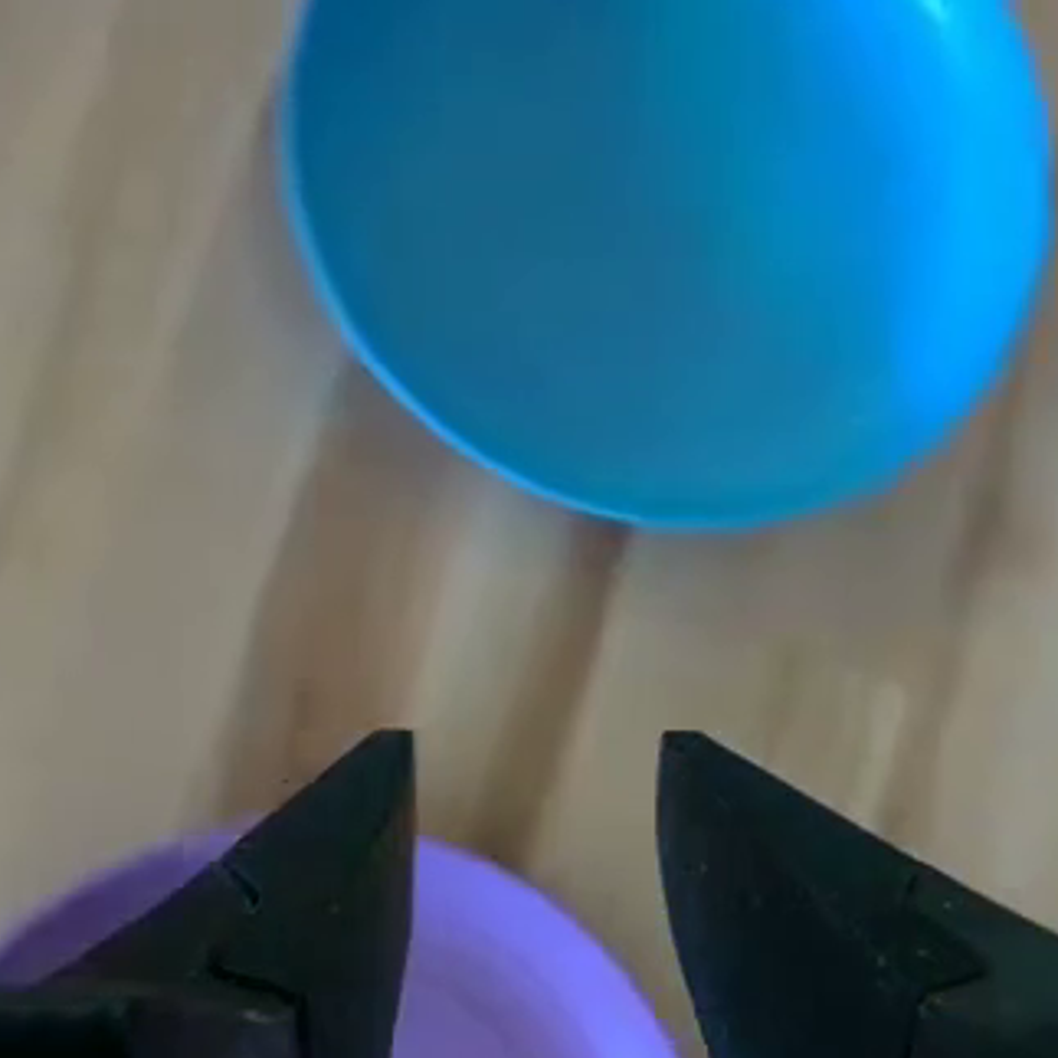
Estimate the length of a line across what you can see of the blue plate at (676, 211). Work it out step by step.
Physical size: about 18.8 cm
Opposite edges: (309, 262), (1043, 262)
Size in pixels = 1043 - 309 = 734 px
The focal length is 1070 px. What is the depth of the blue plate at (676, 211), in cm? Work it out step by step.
Depth = focal length * physical size / size in pixels = 1070 * 18.8 / 734 = 27.4 cm
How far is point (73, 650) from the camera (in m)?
0.265
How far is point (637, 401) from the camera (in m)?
0.282
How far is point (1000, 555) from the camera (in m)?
0.299
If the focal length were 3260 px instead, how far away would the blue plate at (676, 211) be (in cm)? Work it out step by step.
Depth = focal length * physical size / size in pixels = 3260 * 18.8 / 734 = 83.5 cm
